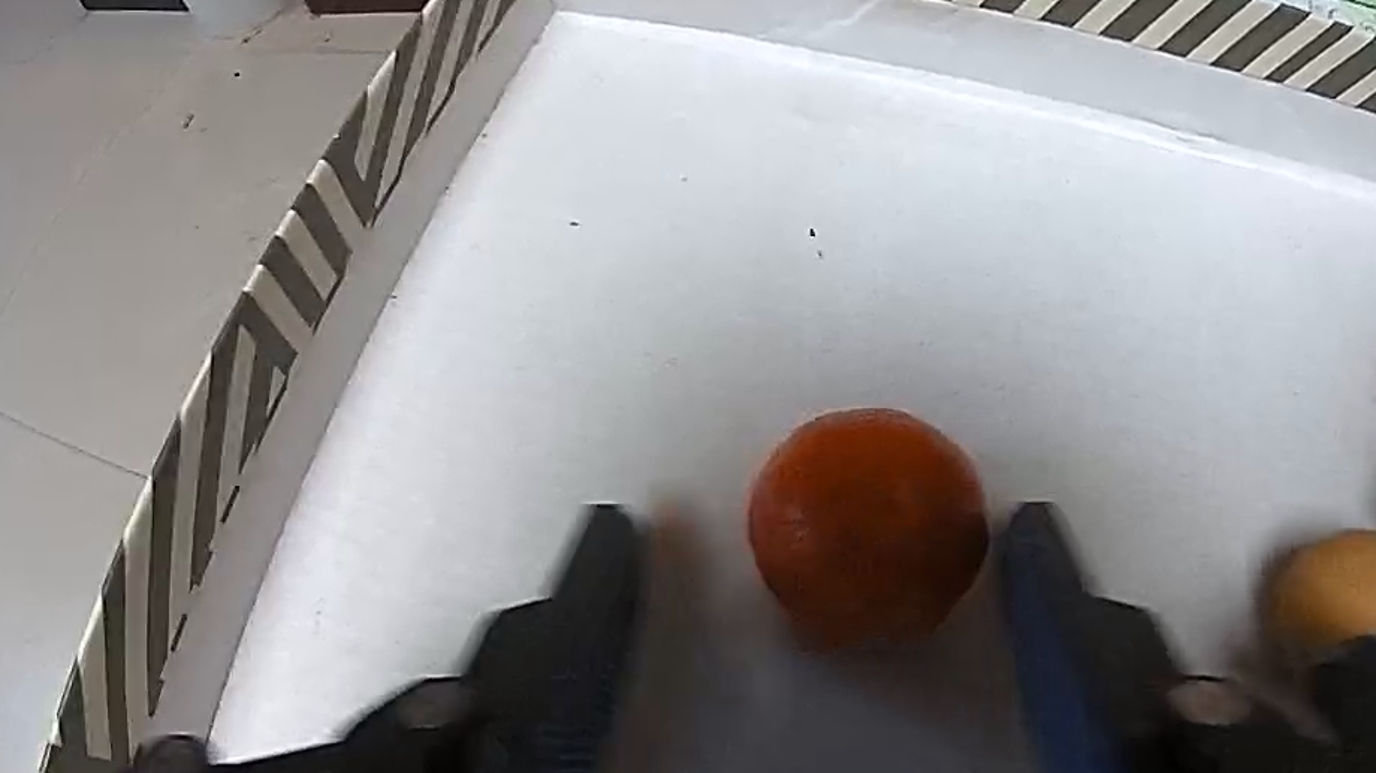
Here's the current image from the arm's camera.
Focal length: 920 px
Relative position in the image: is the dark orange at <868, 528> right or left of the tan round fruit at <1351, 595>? Left.
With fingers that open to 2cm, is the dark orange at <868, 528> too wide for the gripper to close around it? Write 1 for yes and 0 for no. 1
